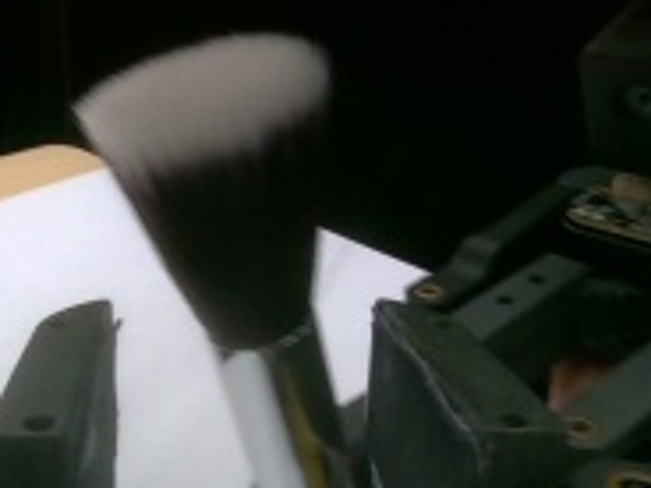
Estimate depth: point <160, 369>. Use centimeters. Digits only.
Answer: 37.3
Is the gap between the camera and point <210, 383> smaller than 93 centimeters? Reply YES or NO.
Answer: YES
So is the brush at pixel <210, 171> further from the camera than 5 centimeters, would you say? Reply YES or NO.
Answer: YES
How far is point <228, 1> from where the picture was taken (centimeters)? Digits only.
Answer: 120.6
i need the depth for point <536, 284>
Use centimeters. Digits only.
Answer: 17.0
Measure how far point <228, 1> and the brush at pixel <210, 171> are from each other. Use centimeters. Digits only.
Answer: 119.5
